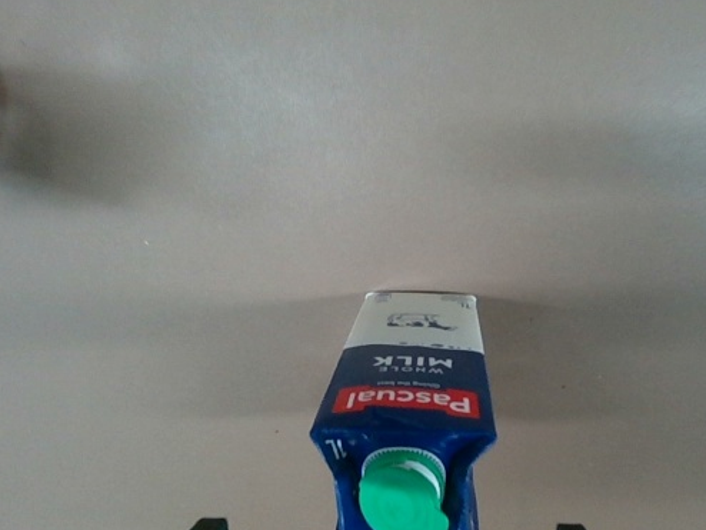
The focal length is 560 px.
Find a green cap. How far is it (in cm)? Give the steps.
Position in the image: (402, 485)
Edge pixels: (359, 499), (442, 499)
Size in pixels = 442 − 359 = 83 px
True size ≈ 2.8 cm
Distance = focal length × true size ÷ size in pixels = 560 × 2.8 ÷ 83 = 18.9 cm
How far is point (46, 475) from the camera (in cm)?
43.7
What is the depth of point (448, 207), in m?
0.358
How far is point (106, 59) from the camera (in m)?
0.330
